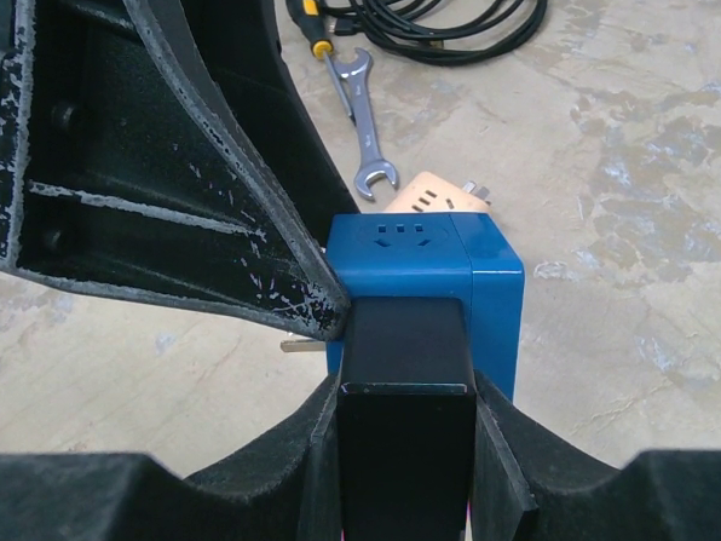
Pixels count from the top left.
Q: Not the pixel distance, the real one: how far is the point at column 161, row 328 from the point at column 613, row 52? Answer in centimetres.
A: 40.6 cm.
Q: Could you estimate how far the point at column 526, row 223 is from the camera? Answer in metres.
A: 0.347 m.
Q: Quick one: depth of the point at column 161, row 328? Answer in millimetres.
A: 398 mm.
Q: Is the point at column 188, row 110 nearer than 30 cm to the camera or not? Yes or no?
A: Yes.
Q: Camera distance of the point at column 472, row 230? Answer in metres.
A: 0.170 m.
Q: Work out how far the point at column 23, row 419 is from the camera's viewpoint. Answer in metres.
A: 0.396 m.
